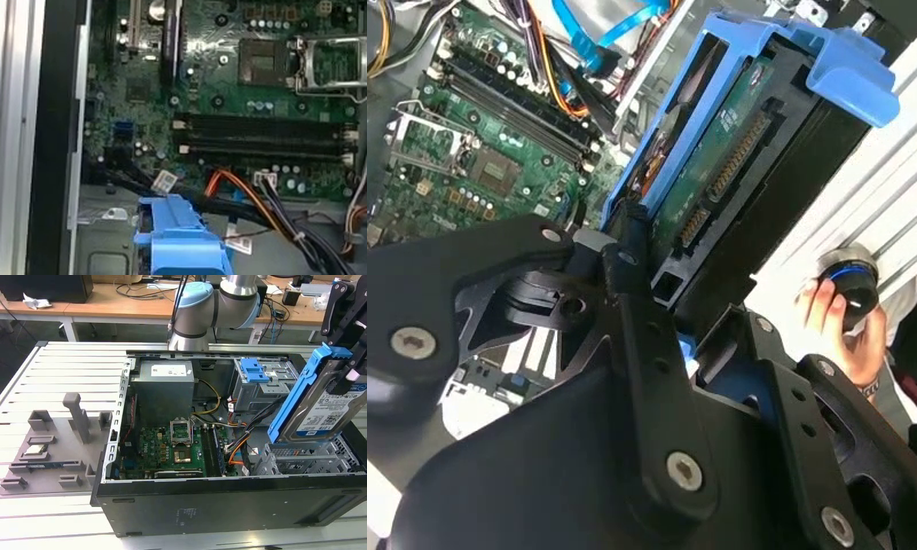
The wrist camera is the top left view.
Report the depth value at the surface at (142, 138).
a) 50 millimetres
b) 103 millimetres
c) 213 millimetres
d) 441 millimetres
d
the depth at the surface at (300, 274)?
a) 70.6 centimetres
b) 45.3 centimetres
b
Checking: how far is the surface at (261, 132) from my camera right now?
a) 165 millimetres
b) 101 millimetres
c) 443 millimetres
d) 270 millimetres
c
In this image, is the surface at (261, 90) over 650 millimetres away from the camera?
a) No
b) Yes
a
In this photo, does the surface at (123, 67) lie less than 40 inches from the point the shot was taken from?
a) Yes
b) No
a
